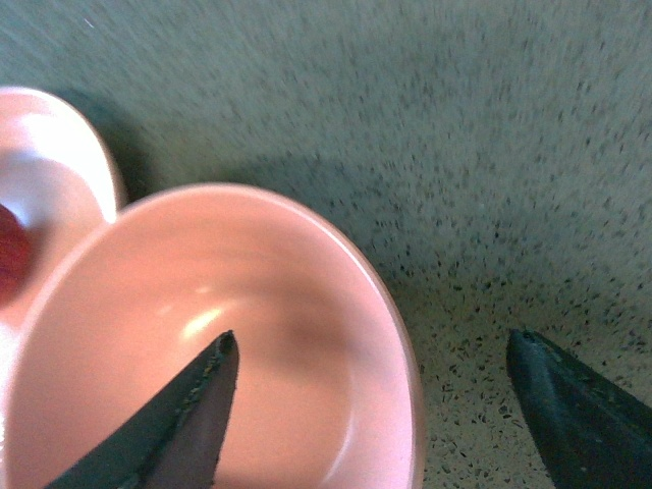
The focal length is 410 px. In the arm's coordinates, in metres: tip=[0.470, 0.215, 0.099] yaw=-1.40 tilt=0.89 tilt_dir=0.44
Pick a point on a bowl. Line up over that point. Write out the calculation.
Bowl: pixel (200, 262)
Spot straight below the gripper: (398, 357)
Gap right in the picture ~ -0.077 m
Gap up in the picture ~ 0.037 m
Picture right, in the arm's axes = (cos(yaw), sin(yaw)) = (cos(-1.40), sin(-1.40)) = (0.170, -0.985)
Picture up, in the arm's axes = (-sin(yaw), cos(yaw)) = (0.985, 0.170)
Move = gap right * picture right + gap up * picture up = -0.077 * (0.170, -0.985) + 0.037 * (0.985, 0.170) = (0.023, 0.082) m
Goal = tip + move = (0.470, 0.215) + (0.023, 0.082) = (0.493, 0.297) m
Distance to move = sqrt(0.023**2 + 0.082**2) = 0.085 m
Already lined up (within 0.02 m)? 0.085 >= 0.02, so no
